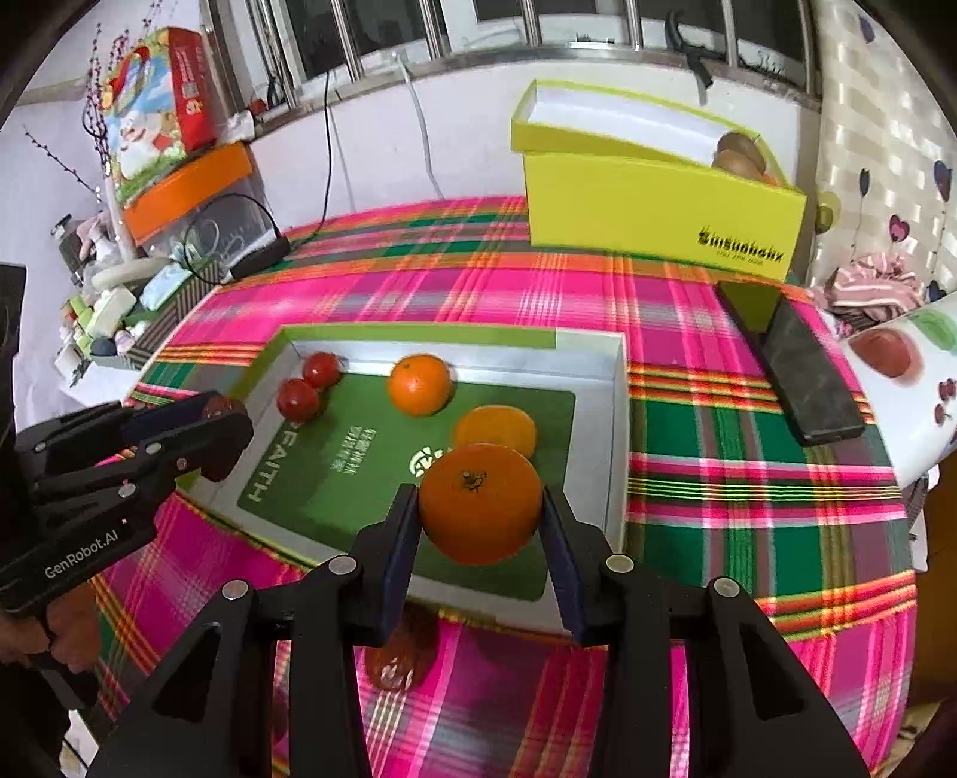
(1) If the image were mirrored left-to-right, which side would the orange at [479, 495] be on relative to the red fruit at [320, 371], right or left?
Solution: left
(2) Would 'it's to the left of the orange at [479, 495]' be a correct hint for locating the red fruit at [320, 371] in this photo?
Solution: yes
